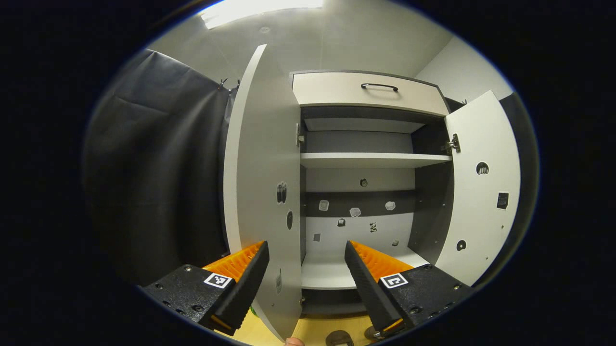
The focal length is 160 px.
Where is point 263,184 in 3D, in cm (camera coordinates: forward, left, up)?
(17.6, 5.3, -1.3)

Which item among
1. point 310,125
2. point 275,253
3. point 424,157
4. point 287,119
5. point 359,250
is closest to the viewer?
point 359,250

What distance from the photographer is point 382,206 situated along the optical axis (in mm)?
579

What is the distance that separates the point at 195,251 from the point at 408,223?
0.933 meters

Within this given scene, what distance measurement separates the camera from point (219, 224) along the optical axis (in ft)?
1.975

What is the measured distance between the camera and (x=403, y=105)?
13.42 inches

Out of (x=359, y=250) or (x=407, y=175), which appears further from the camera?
(x=407, y=175)

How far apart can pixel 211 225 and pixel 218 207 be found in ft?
0.344

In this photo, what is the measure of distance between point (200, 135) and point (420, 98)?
2.864 ft

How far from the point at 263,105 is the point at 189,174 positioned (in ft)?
1.765

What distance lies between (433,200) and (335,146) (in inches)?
18.07

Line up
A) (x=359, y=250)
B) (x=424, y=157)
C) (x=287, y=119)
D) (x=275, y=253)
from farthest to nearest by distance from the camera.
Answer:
1. (x=424, y=157)
2. (x=287, y=119)
3. (x=275, y=253)
4. (x=359, y=250)

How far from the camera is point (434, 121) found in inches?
14.32

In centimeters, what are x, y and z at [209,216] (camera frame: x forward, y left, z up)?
(55.8, 44.0, -21.3)

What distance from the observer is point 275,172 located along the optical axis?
216 millimetres

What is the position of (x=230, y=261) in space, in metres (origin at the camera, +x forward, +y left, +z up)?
(0.093, 0.062, -0.079)

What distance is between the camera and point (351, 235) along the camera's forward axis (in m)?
0.588

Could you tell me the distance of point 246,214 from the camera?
13.4cm

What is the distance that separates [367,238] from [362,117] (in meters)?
0.545

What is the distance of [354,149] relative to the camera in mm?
606

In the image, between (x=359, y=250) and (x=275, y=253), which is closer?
(x=359, y=250)

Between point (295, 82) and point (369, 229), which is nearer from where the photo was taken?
point (295, 82)

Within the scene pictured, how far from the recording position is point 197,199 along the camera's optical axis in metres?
0.511
